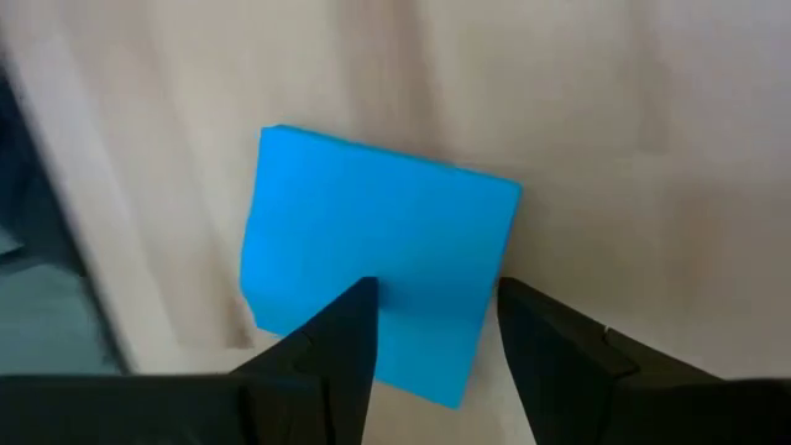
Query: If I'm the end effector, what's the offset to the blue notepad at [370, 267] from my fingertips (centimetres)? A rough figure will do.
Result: 2 cm left, 0 cm up, 1 cm forward
